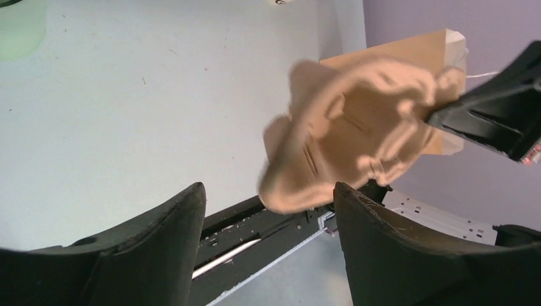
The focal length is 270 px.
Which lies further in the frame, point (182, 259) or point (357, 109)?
point (357, 109)

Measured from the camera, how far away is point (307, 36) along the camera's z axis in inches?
24.45

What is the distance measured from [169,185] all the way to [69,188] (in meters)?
0.13

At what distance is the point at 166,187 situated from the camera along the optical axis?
43.1 cm

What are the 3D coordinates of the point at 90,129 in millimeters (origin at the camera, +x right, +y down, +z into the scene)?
(-240, -32, 361)

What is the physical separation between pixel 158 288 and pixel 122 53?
15.20 inches

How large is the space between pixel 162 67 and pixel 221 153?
0.557ft

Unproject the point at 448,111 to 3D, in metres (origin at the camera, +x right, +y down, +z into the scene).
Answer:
(0.159, -0.039, 0.244)

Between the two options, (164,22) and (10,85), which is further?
(164,22)

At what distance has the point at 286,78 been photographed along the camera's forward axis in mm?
585

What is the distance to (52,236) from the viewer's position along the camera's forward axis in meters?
0.34

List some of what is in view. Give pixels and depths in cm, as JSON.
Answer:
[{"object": "pale green cup", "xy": [20, 29], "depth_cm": 30.9}]

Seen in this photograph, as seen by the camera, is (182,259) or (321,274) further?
(321,274)

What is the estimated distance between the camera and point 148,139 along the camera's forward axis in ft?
1.34

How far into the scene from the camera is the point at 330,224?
2.317 feet

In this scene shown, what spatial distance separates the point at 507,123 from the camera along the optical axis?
0.806 ft

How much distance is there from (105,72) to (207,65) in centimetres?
15.6

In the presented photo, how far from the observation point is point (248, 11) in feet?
1.68
